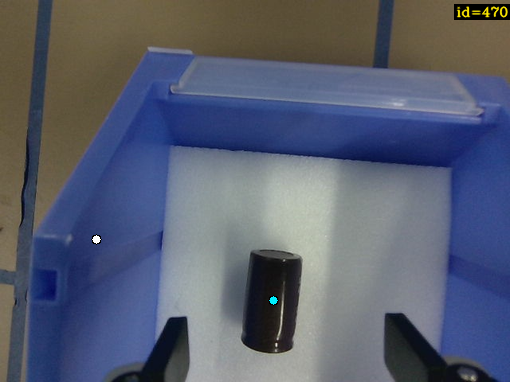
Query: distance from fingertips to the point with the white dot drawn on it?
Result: about 8.7 centimeters
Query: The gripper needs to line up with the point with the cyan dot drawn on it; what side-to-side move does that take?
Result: 0.3 centimeters to the left
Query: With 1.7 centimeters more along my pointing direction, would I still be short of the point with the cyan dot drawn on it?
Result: yep
